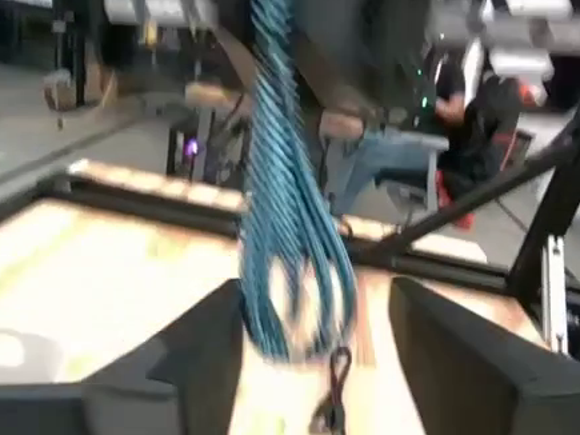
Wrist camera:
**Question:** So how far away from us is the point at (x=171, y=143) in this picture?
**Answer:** 2.648 m

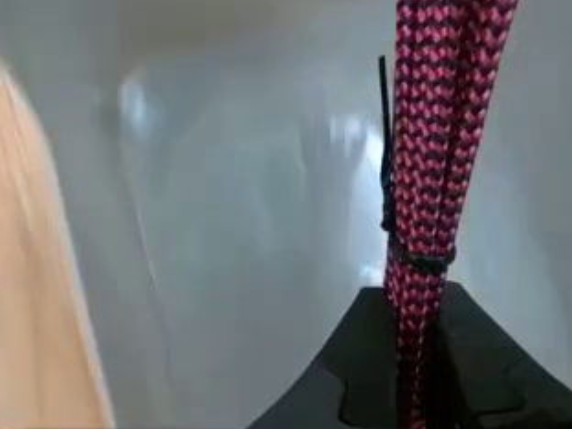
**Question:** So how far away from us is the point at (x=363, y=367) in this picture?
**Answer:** 0.072 m

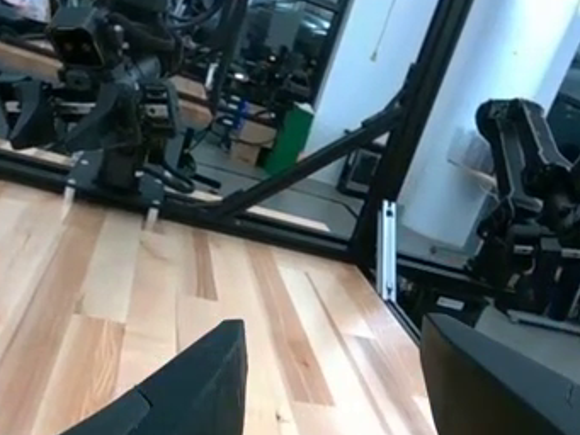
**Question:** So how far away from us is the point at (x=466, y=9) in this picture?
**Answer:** 0.747 m

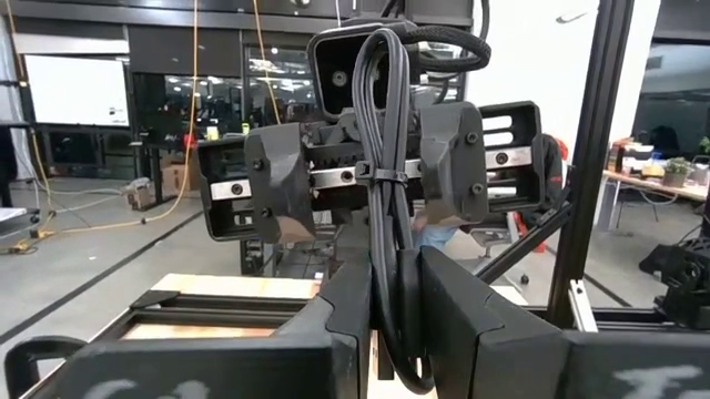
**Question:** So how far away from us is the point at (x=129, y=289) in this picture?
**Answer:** 2.354 m

